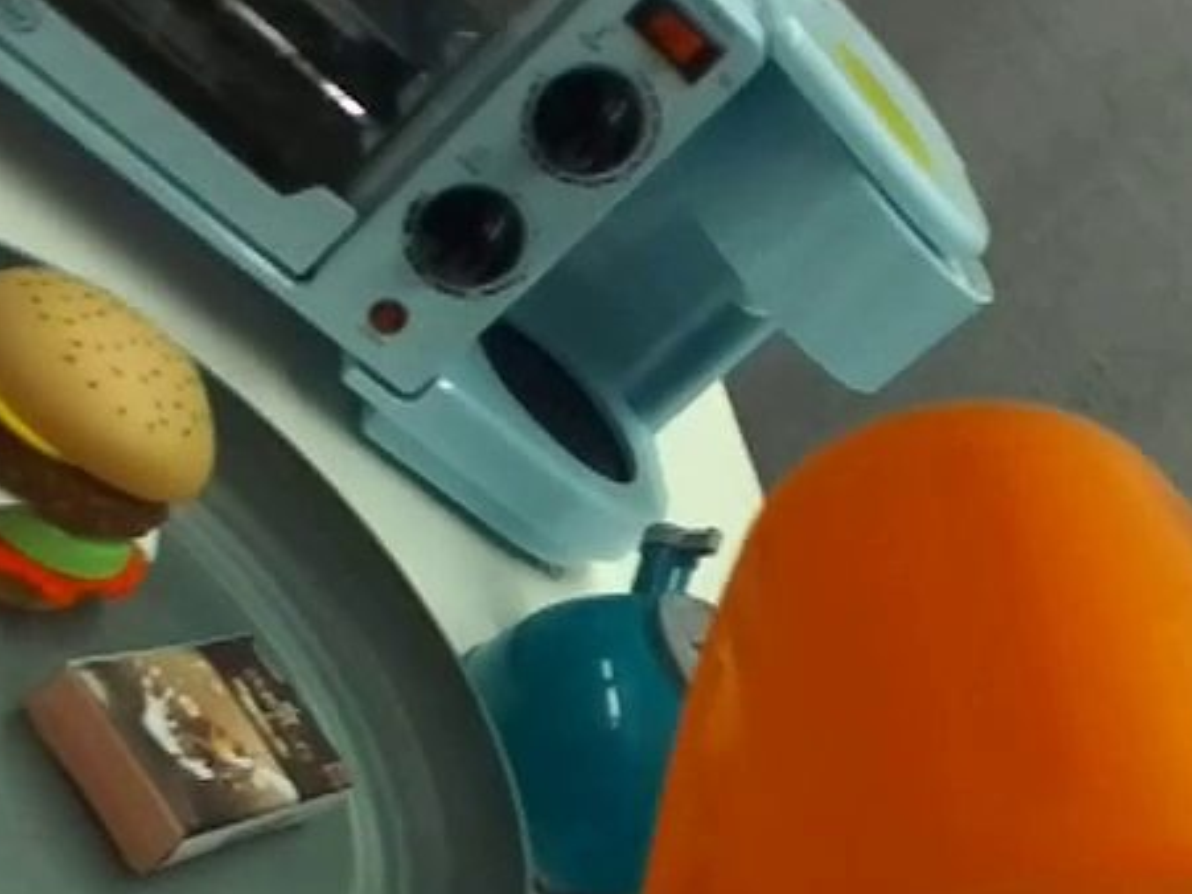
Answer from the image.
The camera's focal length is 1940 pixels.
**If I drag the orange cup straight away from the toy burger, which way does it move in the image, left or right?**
right

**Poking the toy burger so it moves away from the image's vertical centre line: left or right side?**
right

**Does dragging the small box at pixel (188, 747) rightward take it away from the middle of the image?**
no

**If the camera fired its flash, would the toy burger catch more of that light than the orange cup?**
no

